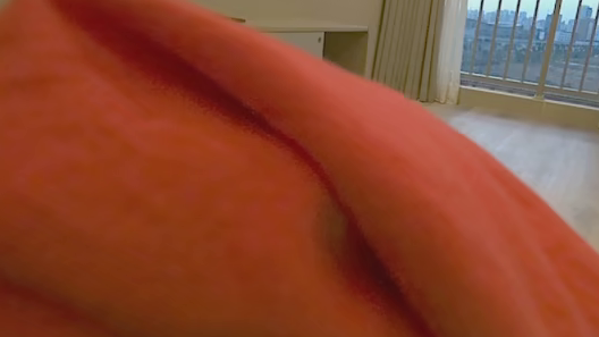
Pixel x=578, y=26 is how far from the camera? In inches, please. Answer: roughly 139.4 in
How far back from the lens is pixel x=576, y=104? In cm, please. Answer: roughly 355.2 cm
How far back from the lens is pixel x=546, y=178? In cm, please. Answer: roughly 225.0 cm
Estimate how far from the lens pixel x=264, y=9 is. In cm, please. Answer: roughly 260.2 cm
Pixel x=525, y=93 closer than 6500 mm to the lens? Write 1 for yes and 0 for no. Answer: 1
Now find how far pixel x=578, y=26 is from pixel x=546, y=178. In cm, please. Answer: roughly 182.1 cm
